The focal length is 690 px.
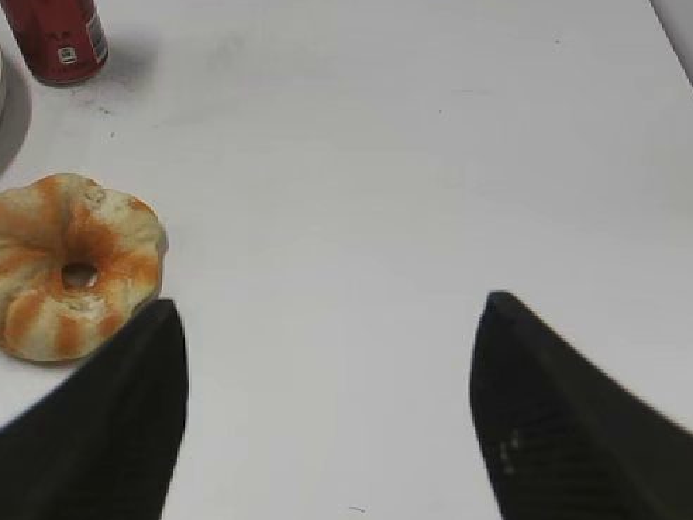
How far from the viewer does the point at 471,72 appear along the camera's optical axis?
1.542ft

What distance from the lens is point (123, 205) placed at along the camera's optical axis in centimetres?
37.7

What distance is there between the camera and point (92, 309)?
0.349m

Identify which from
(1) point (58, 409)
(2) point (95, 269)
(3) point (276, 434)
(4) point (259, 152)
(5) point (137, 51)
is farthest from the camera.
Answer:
(5) point (137, 51)

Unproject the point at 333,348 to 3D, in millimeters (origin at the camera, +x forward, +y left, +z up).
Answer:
(363, 7, -46)

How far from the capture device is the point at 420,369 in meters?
0.354

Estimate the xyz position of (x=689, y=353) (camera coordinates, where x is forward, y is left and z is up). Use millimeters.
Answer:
(349, -169, -45)

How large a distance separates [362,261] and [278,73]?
0.168m

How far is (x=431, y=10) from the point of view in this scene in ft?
1.667

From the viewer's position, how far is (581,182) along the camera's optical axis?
1.351 ft

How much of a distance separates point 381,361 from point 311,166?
0.137 m

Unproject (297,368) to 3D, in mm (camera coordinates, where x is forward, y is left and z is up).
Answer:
(358, 25, -55)

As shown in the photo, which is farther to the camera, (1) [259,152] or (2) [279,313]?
(1) [259,152]

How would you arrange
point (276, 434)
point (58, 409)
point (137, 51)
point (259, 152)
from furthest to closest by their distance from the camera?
1. point (137, 51)
2. point (259, 152)
3. point (276, 434)
4. point (58, 409)

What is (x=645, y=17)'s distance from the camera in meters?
0.496

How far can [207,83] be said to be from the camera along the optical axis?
475 mm

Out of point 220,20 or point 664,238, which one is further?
point 220,20

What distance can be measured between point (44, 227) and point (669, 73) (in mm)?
404

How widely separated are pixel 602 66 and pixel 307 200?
0.742ft

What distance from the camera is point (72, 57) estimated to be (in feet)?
1.495

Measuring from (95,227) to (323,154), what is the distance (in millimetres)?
145

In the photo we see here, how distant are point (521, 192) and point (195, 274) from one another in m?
0.196

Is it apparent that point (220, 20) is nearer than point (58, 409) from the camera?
No
